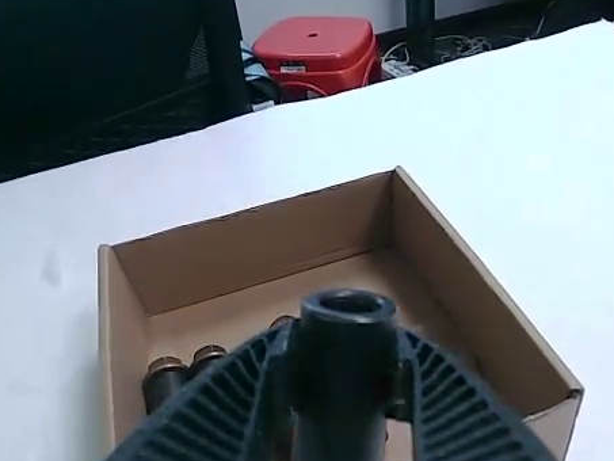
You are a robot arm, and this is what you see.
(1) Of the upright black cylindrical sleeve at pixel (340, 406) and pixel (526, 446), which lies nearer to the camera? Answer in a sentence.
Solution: Comparing how far the upright black cylindrical sleeve at pixel (340, 406) and pixel (526, 446) are from the camera, the nearer is pixel (526, 446).
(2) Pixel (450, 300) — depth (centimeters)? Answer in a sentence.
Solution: The camera sees pixel (450, 300) at a depth of 27.8 cm.
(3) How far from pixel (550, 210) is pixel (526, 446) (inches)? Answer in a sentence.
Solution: The estimated distance from pixel (550, 210) to pixel (526, 446) is 10.9 in.
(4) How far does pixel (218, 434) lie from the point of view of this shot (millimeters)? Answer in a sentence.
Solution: Measured from the camera, pixel (218, 434) is 96 mm away.
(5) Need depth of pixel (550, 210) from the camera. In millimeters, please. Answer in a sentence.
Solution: From the viewpoint of this photo, pixel (550, 210) is 340 mm away.
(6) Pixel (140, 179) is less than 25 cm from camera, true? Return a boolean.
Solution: false
